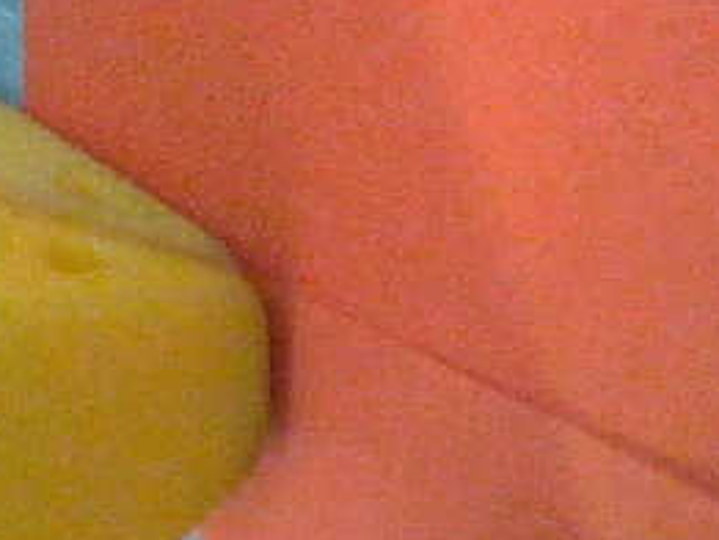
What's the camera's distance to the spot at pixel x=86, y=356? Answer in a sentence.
The distance from the camera to the spot at pixel x=86, y=356 comes out to 63 millimetres.
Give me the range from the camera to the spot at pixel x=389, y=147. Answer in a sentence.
The z-distance from the camera to the spot at pixel x=389, y=147 is 69 millimetres.
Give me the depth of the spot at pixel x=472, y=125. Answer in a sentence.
Along the camera's viewing axis, the spot at pixel x=472, y=125 is 65 millimetres out.
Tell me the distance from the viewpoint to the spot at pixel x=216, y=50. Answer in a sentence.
In camera coordinates, the spot at pixel x=216, y=50 has a depth of 77 millimetres.
